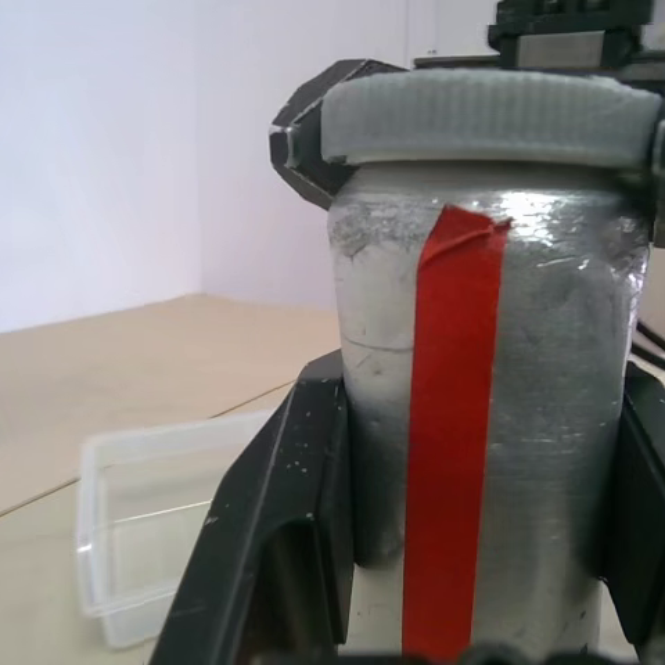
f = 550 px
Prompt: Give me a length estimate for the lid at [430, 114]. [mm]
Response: Approx. 39 millimeters

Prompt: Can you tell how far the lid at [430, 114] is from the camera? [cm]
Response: Approx. 6.0 centimeters

